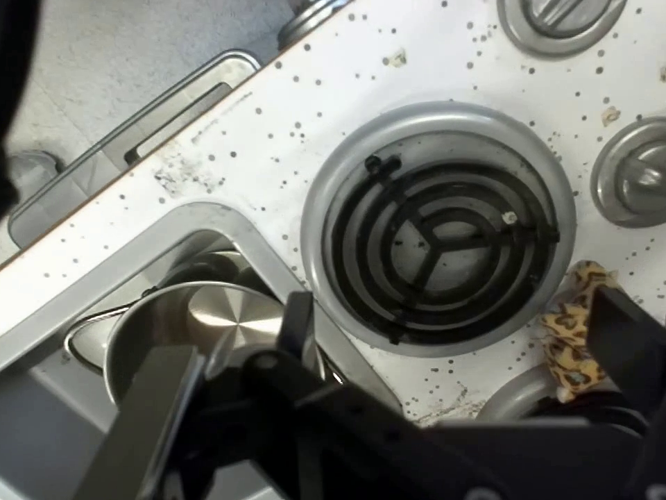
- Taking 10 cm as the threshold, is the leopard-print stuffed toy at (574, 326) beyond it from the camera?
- yes
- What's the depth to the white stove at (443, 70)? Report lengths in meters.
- Somewhere near 0.232 m.
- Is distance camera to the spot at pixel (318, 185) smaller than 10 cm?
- no
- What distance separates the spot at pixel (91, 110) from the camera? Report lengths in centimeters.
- It's roughly 84.1 cm from the lens.
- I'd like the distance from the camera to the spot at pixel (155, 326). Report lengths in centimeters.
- Somewhere near 32.4 cm.
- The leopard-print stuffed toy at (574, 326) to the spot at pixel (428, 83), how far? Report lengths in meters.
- Around 0.132 m, point to point.
